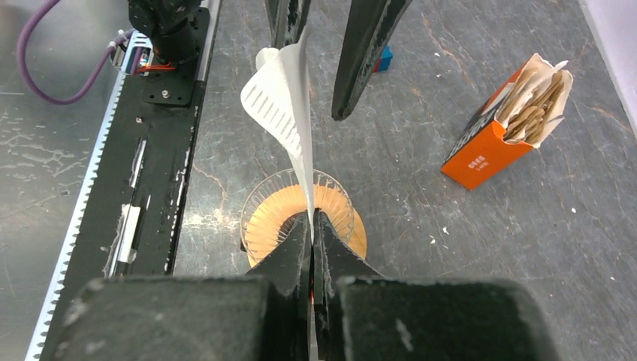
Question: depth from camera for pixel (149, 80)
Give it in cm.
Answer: 48.1 centimetres

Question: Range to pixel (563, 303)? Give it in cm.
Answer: 41.7 centimetres

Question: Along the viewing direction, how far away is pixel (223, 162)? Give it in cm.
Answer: 45.2 centimetres

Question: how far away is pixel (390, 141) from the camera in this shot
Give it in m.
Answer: 0.487 metres

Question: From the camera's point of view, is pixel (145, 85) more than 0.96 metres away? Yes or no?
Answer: No

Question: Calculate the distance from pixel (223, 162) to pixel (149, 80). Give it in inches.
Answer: 6.8 inches

